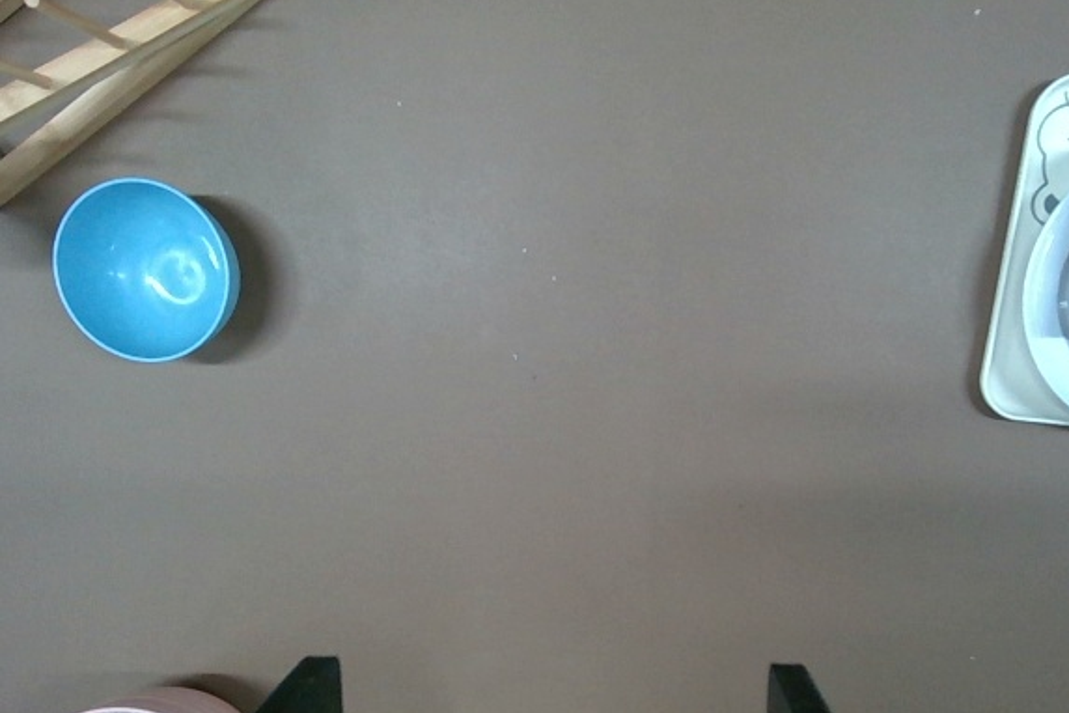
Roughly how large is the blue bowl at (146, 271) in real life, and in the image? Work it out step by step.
True span: about 13.2 cm
Opposite edges: (82, 330), (202, 210)
Span in the image = sqrt((202 - 82)^2 + (330 - 210)^2) = 170 px
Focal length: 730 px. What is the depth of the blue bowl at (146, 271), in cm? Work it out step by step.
Depth = focal length * true span / span in the image = 730 * 13.2 / 170 = 56.7 cm
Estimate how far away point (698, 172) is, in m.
0.571
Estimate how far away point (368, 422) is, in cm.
61.0
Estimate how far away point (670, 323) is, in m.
0.591
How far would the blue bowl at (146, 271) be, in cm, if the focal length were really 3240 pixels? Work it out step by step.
Depth = focal length * true span / span in the image = 3240 * 13.2 / 170 = 251.6 cm
